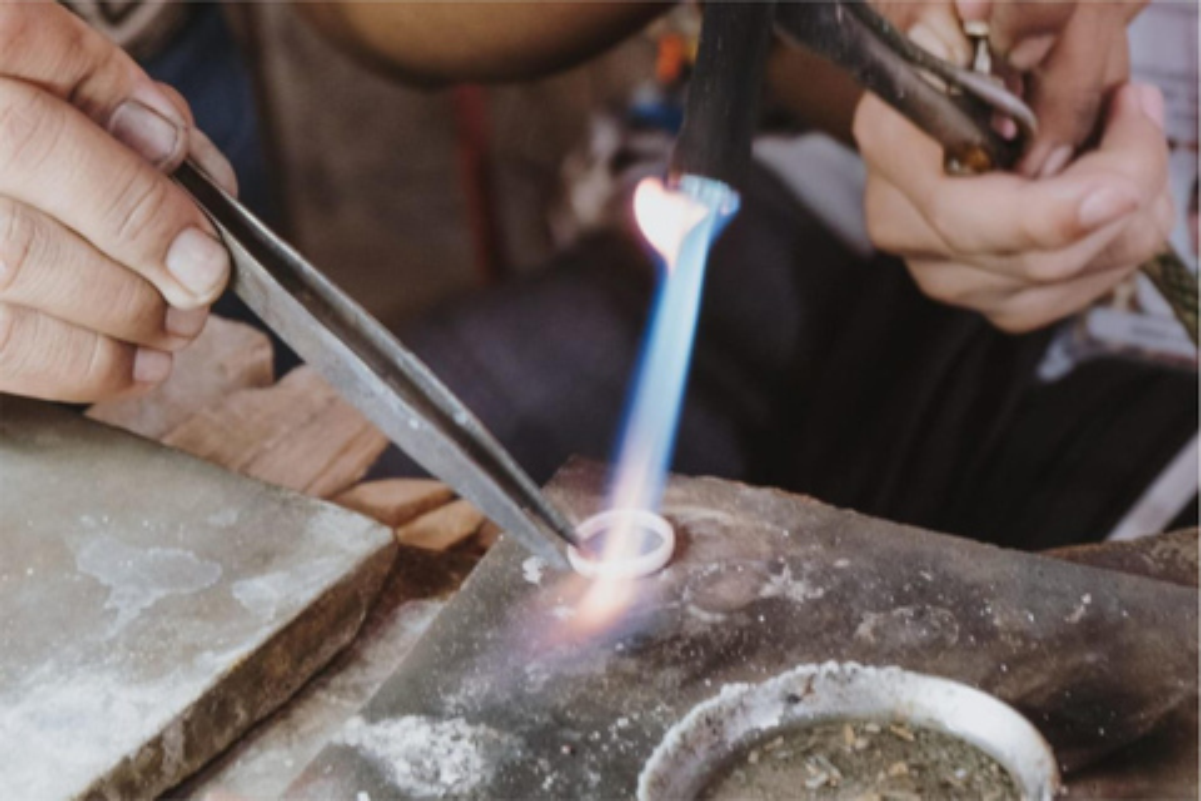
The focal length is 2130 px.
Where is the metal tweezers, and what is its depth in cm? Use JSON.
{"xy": [376, 374], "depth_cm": 41.3}
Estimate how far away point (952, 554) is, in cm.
45.8
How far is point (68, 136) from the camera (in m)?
0.436
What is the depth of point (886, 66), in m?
0.446
